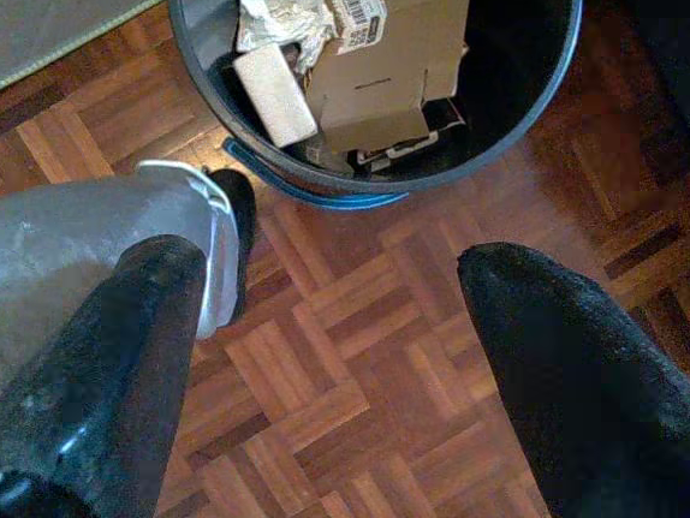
(1) real length of the small pale block at x=274, y=94? In inches, please. Return JSON.
Solution: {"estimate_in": 3.2}
(2) To pick up the small pale block at x=274, y=94, how wide is it across? In inches, please. Return JSON.
Solution: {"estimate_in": 1.6}
(3) Compare the depth of the round black bin at x=547, y=84 and the small pale block at x=274, y=94. Which is farther? Return JSON.
Solution: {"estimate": "small pale block"}
(4) Camera distance of the cardboard box at x=385, y=49? In inches, please. Return JSON.
Solution: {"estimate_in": 17.3}
